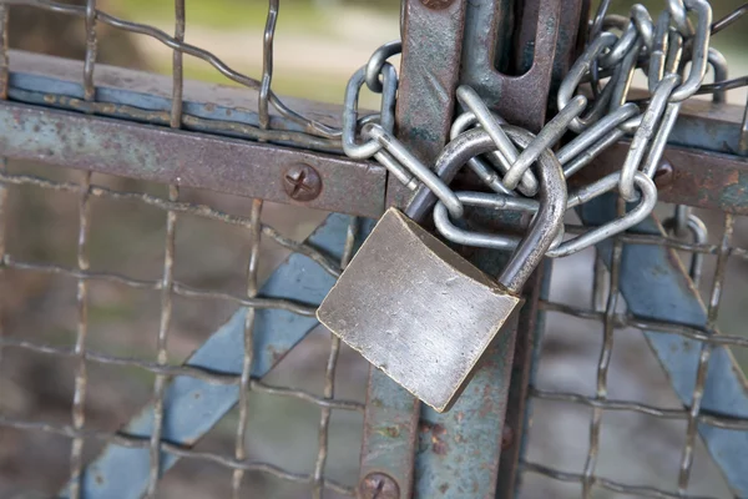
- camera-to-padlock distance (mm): 390
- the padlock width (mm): 46
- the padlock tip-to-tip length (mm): 79
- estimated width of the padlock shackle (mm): 42
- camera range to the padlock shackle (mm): 389
